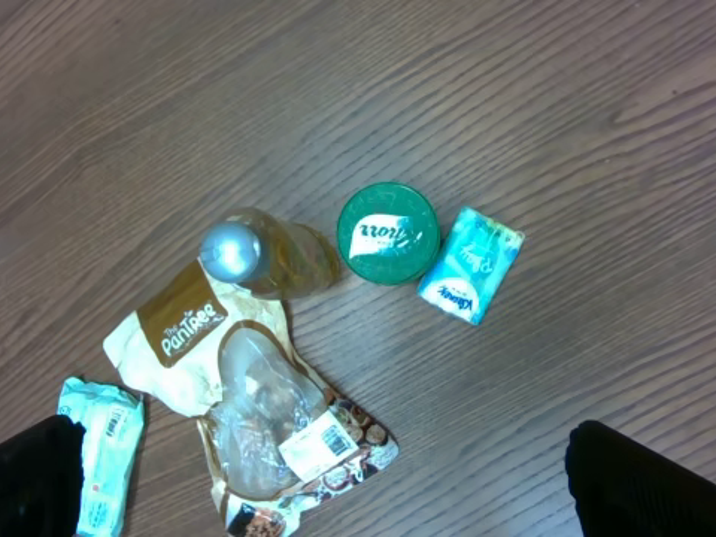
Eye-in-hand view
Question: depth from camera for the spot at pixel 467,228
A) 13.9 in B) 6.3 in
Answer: A) 13.9 in

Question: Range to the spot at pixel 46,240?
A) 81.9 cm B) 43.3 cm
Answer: B) 43.3 cm

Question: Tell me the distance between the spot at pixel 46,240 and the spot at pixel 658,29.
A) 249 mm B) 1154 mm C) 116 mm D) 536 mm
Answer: D) 536 mm

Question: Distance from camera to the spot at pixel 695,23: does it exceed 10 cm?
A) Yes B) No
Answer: A) Yes

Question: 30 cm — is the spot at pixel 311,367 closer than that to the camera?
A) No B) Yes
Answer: A) No

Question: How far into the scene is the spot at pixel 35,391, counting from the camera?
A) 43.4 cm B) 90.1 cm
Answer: A) 43.4 cm

